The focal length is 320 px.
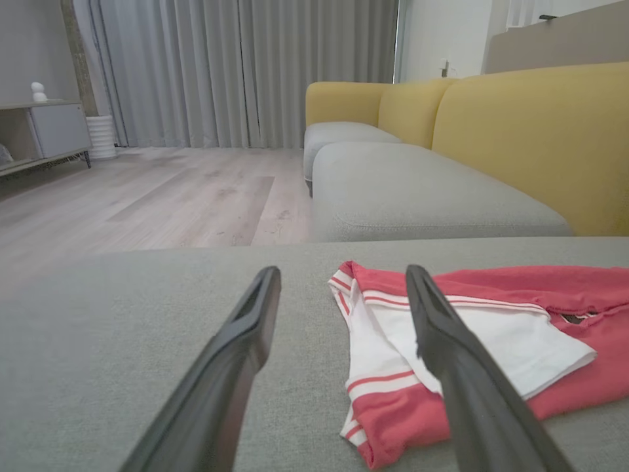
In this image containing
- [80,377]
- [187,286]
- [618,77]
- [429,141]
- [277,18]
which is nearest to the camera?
[80,377]

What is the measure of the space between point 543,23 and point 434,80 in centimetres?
55.1

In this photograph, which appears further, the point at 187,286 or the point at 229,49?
the point at 229,49

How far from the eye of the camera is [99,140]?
285.7 centimetres

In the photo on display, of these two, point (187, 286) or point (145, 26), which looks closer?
point (187, 286)

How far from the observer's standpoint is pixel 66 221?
158.2cm

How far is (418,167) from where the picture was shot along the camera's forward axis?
97.2cm

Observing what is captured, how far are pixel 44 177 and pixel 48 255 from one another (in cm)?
152.6

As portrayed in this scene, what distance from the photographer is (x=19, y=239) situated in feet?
4.60

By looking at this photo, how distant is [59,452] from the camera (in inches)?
7.43

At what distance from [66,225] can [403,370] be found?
1.81 m

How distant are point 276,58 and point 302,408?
367.9 cm

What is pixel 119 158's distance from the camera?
9.769 feet

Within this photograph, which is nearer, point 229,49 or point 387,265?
point 387,265

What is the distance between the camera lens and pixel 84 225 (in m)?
1.54

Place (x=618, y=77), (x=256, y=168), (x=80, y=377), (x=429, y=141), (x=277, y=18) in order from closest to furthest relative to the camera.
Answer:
(x=80, y=377)
(x=618, y=77)
(x=429, y=141)
(x=256, y=168)
(x=277, y=18)

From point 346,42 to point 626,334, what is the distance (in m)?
3.66

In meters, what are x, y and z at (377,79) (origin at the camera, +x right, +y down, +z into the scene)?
(0.675, -1.666, 3.406)

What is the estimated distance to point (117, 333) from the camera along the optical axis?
0.28 meters

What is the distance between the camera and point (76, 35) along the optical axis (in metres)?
2.69

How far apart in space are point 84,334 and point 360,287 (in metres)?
0.24

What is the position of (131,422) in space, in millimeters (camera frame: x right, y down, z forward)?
(-117, 119, 204)

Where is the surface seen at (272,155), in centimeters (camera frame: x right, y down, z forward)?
(-40.0, -79.0, 319.8)
